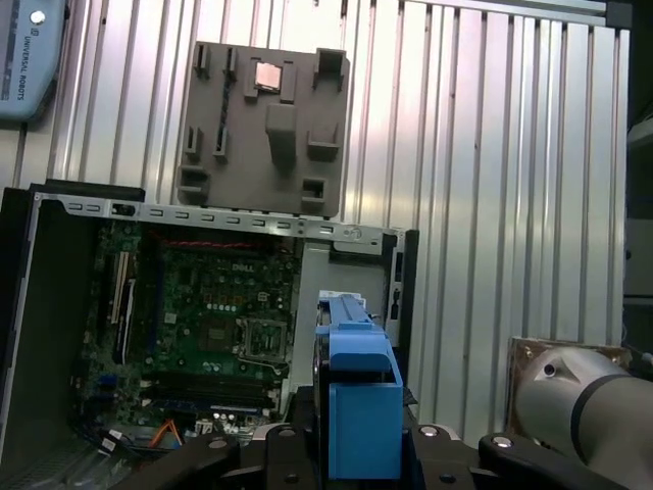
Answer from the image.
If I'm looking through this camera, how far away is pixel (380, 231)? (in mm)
360 mm, roughly.
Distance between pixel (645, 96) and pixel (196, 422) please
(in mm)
I get 1864 mm.
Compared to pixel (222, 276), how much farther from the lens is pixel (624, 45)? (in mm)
Just about 91 mm.
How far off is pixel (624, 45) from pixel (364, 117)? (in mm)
Best guess: 402 mm.
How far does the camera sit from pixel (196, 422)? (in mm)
466 mm, roughly.
